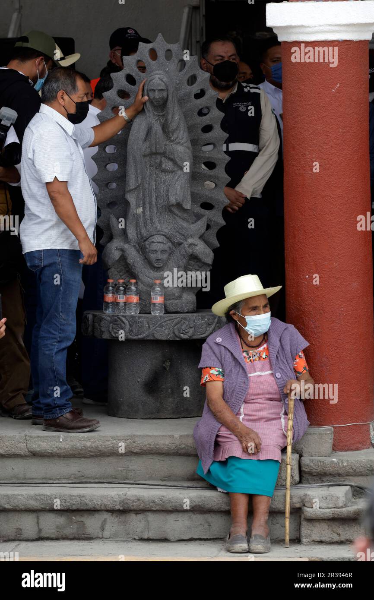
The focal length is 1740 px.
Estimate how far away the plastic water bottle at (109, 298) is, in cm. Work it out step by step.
Edge pixels: (108, 279), (108, 313)
Real size ≈ 19.7 cm
Size in pixels = 313 − 279 = 34 px
Depth = focal length × real size ÷ size in pixels = 1740 × 19.7 ÷ 34 = 1008.2 cm
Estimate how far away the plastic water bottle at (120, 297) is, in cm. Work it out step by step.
Edge pixels: (120, 279), (120, 314)
Real size ≈ 19.9 cm
Size in pixels = 314 − 279 = 35 px
Depth = focal length × real size ÷ size in pixels = 1740 × 19.9 ÷ 35 = 989.3 cm
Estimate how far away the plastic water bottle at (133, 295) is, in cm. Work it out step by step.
Edge pixels: (132, 279), (132, 315)
Real size ≈ 20.1 cm
Size in pixels = 315 − 279 = 36 px
Depth = focal length × real size ÷ size in pixels = 1740 × 20.1 ÷ 36 = 971.5 cm
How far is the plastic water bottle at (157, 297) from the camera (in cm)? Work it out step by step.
Edge pixels: (157, 279), (157, 315)
Real size ≈ 20.0 cm
Size in pixels = 315 − 279 = 36 px
Depth = focal length × real size ÷ size in pixels = 1740 × 20.0 ÷ 36 = 966.7 cm
